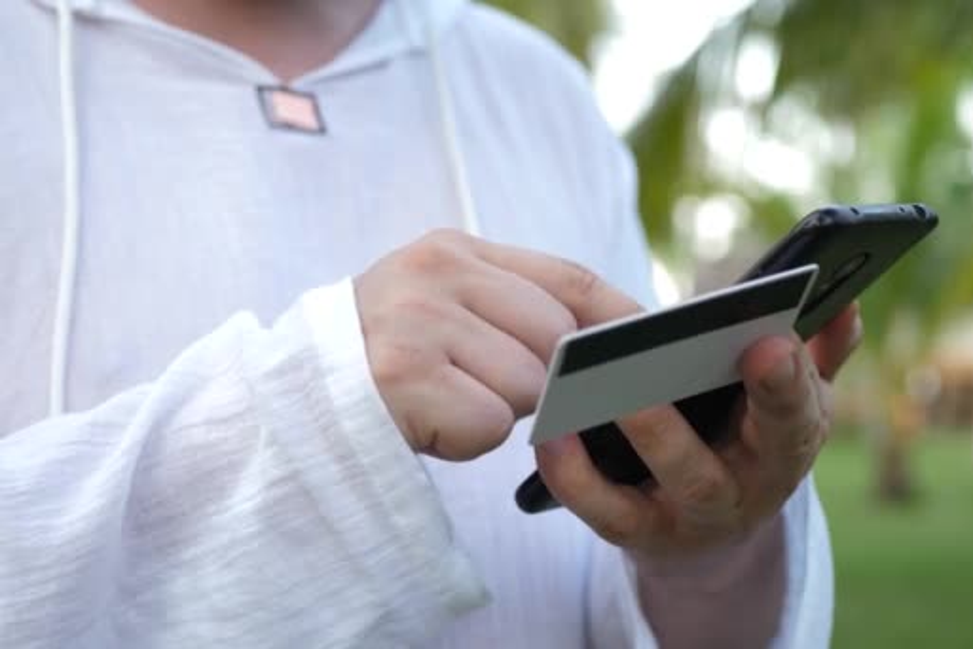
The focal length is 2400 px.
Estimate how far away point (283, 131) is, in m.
0.873
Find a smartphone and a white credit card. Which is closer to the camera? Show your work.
Smartphone: pixel (835, 291), depth ≈ 79.8 cm
White credit card: pixel (662, 352), depth ≈ 68.9 cm
Compare the depths: 68.9 < 79.8
Closer to the camera: white credit card
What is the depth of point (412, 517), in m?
0.722
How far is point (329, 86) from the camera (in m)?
0.897
